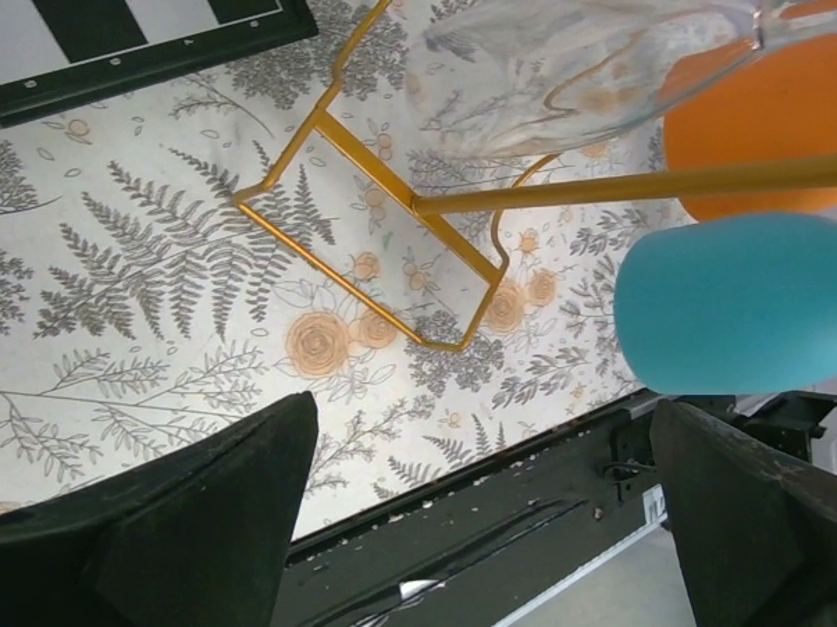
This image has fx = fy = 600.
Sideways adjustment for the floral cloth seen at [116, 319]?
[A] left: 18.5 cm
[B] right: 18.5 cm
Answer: A
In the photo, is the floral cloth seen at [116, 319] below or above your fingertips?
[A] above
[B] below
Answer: A
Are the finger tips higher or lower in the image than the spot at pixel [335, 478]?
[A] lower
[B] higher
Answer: B
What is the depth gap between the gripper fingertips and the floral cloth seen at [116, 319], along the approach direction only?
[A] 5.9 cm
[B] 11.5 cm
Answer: B
